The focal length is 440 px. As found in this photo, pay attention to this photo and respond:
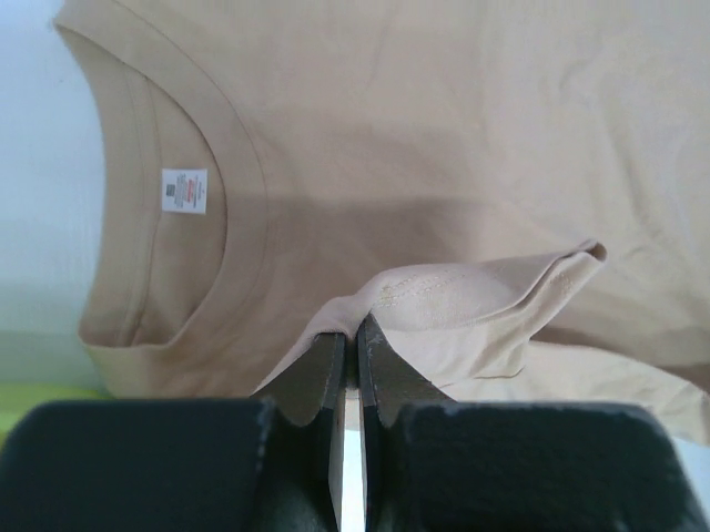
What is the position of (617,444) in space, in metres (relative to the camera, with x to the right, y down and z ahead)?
(0.020, 0.013, 0.033)

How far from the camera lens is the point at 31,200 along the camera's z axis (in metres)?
0.242

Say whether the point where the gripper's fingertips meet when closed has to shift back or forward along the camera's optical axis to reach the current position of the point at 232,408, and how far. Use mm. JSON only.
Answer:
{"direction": "back", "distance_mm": 114}

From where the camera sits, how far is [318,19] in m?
0.253

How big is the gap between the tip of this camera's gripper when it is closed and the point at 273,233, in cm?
14.0

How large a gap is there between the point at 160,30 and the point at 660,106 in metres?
0.334

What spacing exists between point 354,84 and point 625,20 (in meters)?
0.194

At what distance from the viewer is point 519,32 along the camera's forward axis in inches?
10.97

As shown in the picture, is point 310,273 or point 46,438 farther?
point 310,273

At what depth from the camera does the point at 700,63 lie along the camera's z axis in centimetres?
30.9

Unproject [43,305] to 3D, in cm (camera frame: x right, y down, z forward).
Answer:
(-17.8, 1.9, 25.4)

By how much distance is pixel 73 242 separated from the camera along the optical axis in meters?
0.251

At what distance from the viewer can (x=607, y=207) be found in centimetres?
32.0

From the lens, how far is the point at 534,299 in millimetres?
188

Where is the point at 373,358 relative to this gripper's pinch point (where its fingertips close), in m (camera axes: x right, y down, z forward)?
(0.007, 0.003, -0.048)

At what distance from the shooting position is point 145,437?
34 mm

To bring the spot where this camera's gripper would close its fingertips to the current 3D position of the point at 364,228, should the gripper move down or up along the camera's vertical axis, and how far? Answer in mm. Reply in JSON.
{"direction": "up", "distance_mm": 46}

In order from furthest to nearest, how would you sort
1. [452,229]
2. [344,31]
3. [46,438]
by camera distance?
[452,229] > [344,31] > [46,438]

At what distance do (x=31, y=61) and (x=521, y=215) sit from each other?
12.00 inches

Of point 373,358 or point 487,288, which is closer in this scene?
point 373,358

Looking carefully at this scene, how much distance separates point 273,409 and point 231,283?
244 millimetres

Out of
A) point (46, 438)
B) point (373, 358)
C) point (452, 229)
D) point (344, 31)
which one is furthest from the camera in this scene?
point (452, 229)

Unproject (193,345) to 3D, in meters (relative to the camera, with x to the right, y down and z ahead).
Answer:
(-0.099, 0.045, 0.276)

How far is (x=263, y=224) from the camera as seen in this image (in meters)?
0.272

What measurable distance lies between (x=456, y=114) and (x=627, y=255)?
176 mm

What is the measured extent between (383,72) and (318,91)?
0.042m

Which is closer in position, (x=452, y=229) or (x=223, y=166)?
(x=223, y=166)
